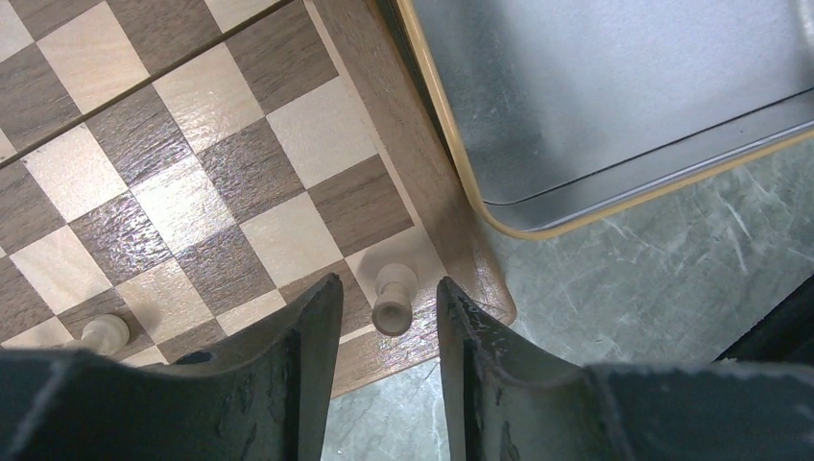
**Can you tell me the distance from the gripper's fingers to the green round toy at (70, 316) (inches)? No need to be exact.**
I can't see the green round toy here.

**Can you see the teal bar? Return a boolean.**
False

